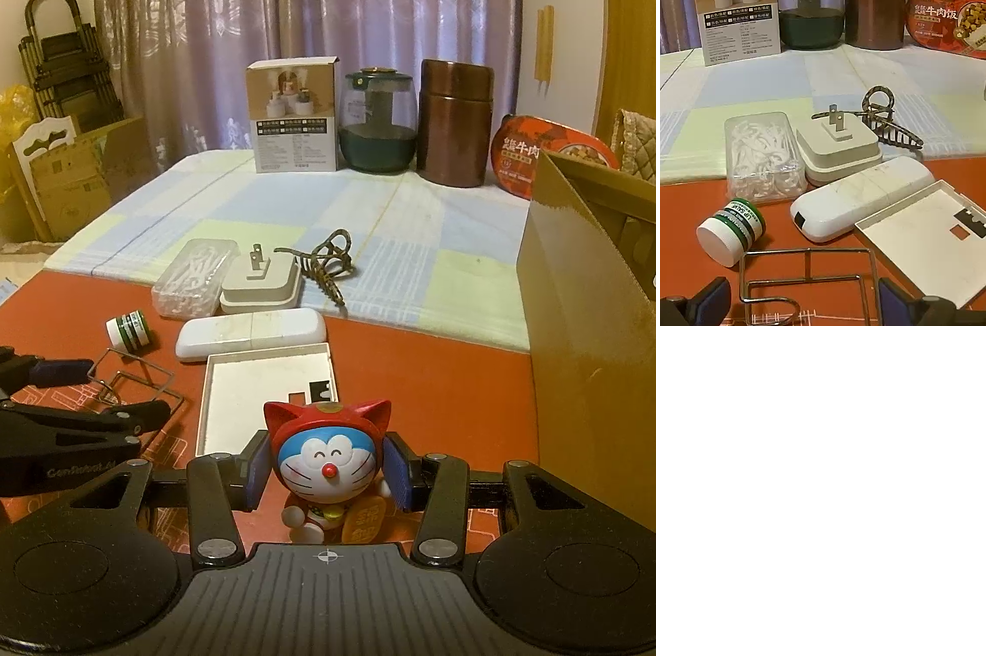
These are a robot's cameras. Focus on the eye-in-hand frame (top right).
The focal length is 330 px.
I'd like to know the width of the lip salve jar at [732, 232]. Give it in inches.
I'd estimate 1.2 inches.
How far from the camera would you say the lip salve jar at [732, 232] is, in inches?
I'd say 7.1 inches.
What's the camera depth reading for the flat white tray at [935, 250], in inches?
About 7.7 inches.
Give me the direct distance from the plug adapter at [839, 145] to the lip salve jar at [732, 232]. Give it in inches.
It's about 4.3 inches.
